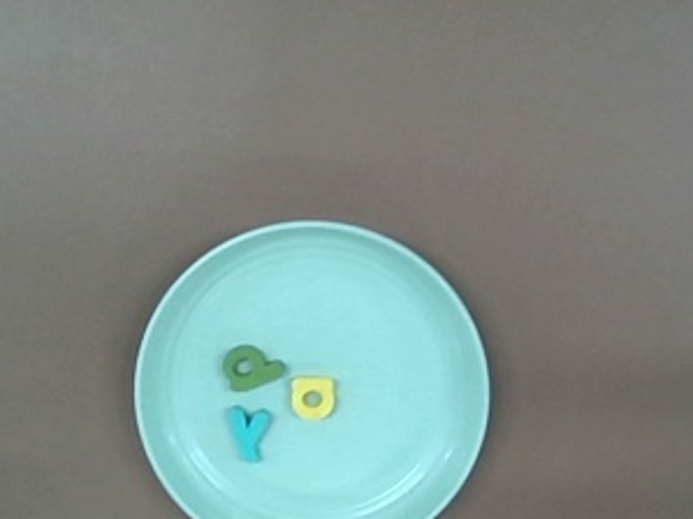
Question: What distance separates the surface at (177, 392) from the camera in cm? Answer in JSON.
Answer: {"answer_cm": 51.7}

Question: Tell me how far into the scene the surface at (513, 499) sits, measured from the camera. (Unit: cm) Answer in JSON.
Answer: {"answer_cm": 53.1}

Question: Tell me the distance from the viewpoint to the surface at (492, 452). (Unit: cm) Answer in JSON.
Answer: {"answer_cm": 52.8}

